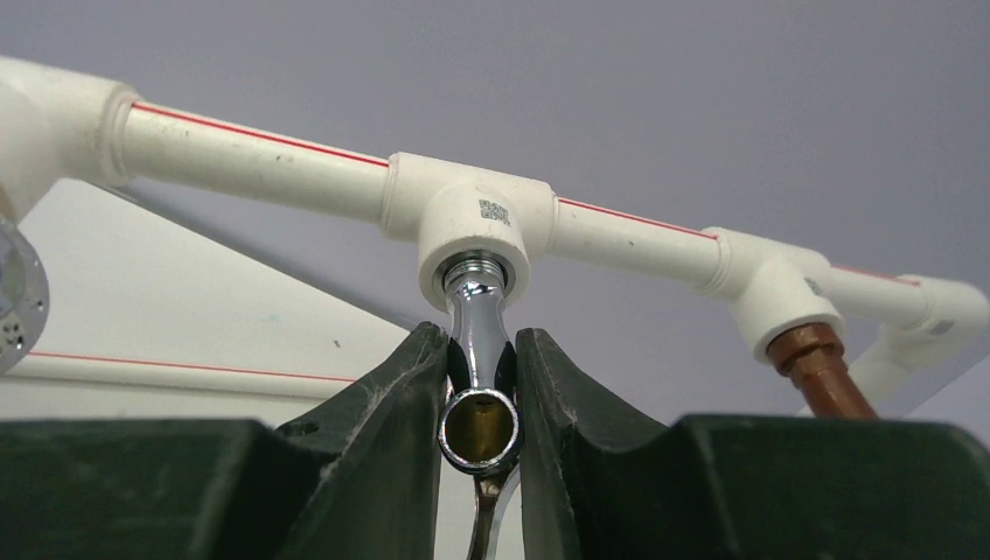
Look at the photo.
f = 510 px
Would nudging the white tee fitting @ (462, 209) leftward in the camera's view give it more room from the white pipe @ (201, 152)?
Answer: no
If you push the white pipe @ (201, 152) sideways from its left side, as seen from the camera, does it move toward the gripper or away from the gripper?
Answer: toward the gripper
